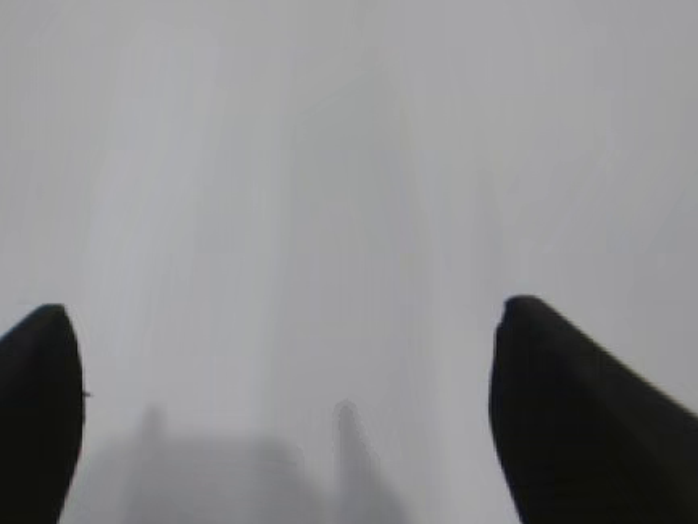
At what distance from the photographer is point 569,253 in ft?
1.082

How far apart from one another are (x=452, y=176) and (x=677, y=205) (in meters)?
0.095

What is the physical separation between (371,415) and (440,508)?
3.8 cm

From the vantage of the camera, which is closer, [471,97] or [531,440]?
[531,440]

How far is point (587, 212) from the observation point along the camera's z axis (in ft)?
1.120

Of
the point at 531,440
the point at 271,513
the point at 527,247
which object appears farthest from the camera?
the point at 527,247

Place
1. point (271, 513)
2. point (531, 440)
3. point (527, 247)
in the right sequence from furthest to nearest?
point (527, 247), point (271, 513), point (531, 440)

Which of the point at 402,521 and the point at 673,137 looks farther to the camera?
the point at 673,137

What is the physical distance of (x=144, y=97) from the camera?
1.159 ft

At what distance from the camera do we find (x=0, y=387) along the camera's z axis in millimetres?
91

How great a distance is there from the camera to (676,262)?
332 mm

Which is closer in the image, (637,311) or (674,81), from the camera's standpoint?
(637,311)

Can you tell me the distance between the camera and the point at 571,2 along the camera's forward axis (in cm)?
41.0

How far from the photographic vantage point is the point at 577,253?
33.0 centimetres

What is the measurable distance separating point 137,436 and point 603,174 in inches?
8.75

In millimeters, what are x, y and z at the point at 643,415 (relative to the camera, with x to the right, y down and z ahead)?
(32, 16, 90)

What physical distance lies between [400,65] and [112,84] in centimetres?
13.7

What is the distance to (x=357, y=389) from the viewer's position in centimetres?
29.2

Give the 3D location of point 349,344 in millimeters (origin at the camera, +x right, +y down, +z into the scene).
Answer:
(0, 31, 301)

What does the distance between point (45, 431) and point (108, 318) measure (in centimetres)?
20.0

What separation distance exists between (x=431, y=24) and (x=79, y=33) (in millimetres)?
174

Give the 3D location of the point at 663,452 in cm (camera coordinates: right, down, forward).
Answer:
(3.1, 1.9, 8.2)

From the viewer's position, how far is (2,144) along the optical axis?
33.3 centimetres
